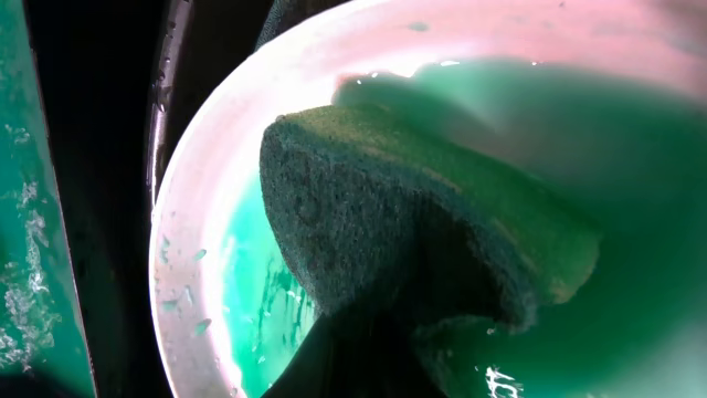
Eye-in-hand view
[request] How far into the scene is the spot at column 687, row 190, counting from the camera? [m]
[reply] 0.065 m
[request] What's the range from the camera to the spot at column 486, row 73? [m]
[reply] 0.077 m
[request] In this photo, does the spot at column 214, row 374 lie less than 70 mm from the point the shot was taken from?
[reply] No
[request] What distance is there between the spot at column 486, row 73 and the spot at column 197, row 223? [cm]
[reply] 10.8 cm
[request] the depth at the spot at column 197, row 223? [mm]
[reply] 131 mm
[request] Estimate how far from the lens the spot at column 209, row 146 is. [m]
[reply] 0.114 m
